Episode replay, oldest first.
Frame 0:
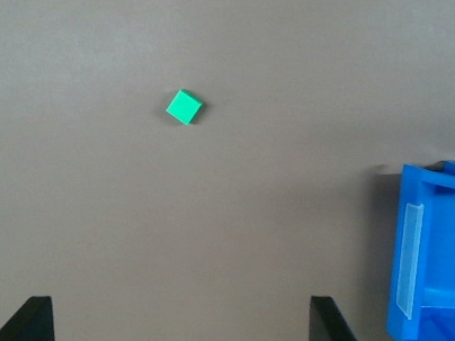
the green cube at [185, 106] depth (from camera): 56.4 centimetres
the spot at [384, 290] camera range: 65.5 centimetres
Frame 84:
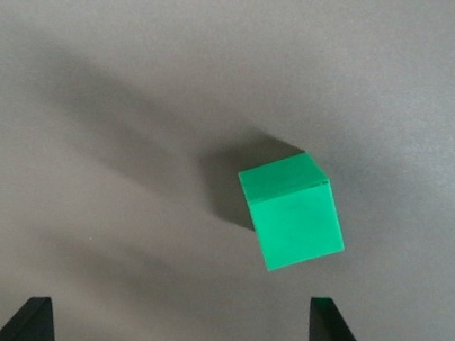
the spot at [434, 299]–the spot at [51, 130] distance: 20.9 centimetres
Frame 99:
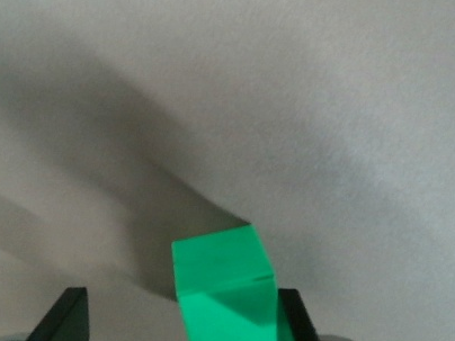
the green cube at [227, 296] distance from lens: 13.9 centimetres
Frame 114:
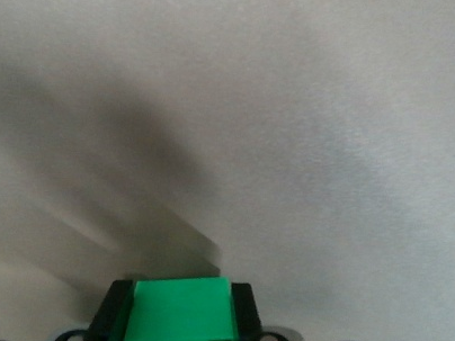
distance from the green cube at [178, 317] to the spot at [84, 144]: 6.0 centimetres
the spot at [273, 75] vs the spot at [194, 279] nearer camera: the spot at [273, 75]
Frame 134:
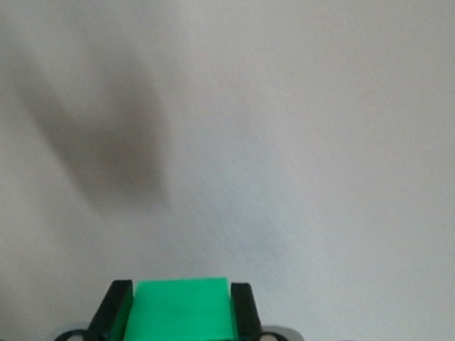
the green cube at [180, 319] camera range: 13.1 centimetres
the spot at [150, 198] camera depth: 21.5 centimetres
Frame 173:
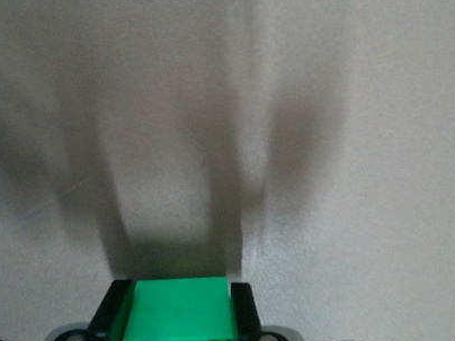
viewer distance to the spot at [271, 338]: 11.9 centimetres
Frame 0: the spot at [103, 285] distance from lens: 65.8 centimetres
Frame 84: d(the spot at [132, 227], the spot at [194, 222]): 2.9 centimetres
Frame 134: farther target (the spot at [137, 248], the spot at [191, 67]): the spot at [137, 248]
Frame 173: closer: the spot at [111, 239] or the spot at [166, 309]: the spot at [166, 309]
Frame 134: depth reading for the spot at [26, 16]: 17.1 centimetres
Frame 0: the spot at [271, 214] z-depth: 63.2 centimetres
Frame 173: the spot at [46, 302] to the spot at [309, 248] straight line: 10.3 centimetres
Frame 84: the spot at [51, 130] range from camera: 18.3 centimetres
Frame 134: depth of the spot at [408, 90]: 21.4 centimetres
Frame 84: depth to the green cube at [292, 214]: 16.7 centimetres
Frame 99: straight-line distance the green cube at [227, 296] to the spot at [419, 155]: 9.1 centimetres
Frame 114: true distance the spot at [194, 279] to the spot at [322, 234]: 4.8 centimetres
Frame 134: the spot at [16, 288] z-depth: 22.3 centimetres
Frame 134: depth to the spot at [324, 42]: 19.7 centimetres
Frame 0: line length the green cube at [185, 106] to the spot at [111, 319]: 35.3 centimetres
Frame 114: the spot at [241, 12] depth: 12.2 centimetres
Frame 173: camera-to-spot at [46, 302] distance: 16.7 centimetres
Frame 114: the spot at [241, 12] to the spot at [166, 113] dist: 3.6 centimetres
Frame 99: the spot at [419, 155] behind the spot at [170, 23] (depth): 3.3 centimetres
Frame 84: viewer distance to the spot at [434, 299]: 23.5 centimetres
